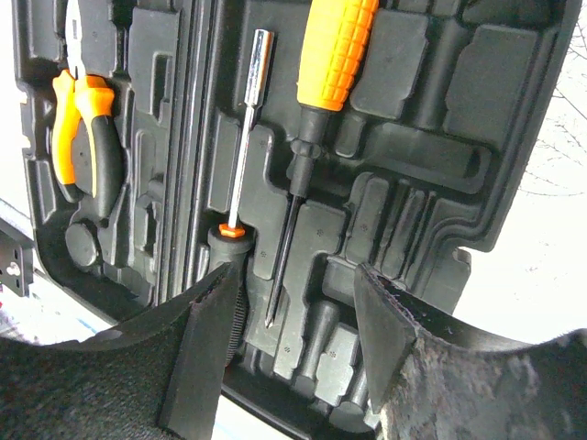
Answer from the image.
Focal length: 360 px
(1) If one sentence says the tool case seen at (x=428, y=142) is not left of centre and another says the tool case seen at (x=428, y=142) is not right of centre, which sentence is correct, the second or the first?
Solution: the first
(2) If a curtain were drawn across the photo starting from the right edge, would the tool case seen at (x=428, y=142) be hidden before the centre is?
Solution: yes
